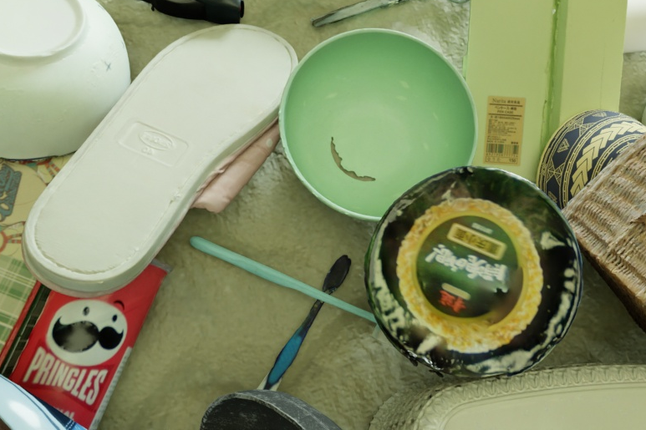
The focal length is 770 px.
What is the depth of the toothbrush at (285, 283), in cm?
57.8
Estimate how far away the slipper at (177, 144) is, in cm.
56.2
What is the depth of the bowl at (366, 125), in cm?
60.2
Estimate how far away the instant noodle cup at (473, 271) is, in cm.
53.4
